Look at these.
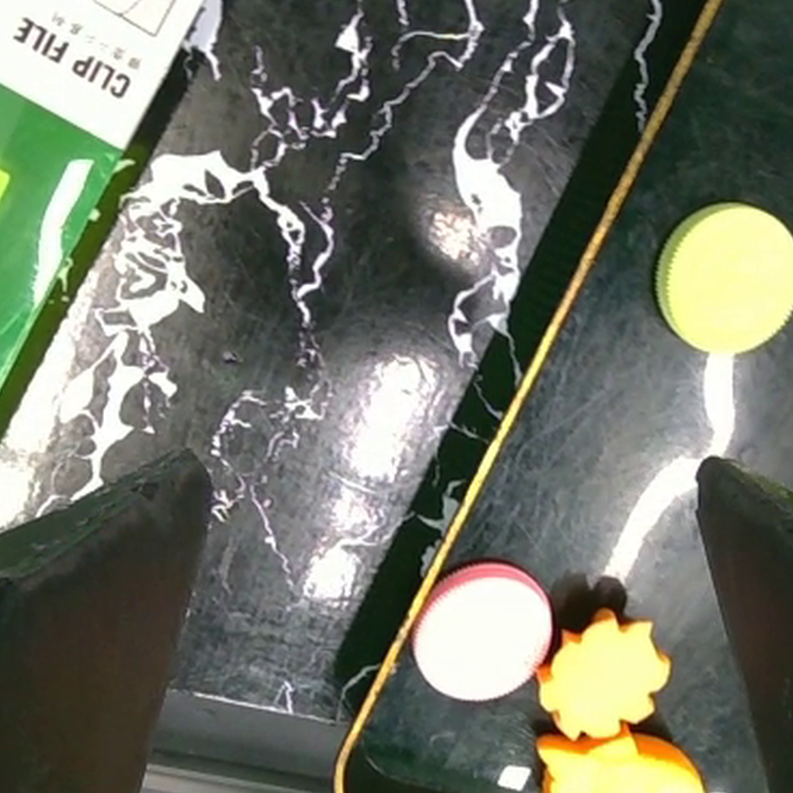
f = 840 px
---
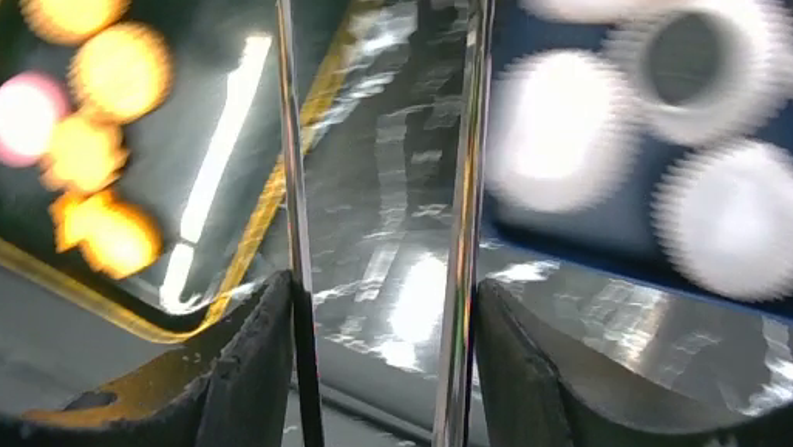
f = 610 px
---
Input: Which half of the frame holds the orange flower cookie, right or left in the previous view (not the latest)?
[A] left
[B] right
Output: [B] right
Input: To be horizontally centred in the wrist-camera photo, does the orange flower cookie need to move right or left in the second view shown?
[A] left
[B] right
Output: [B] right
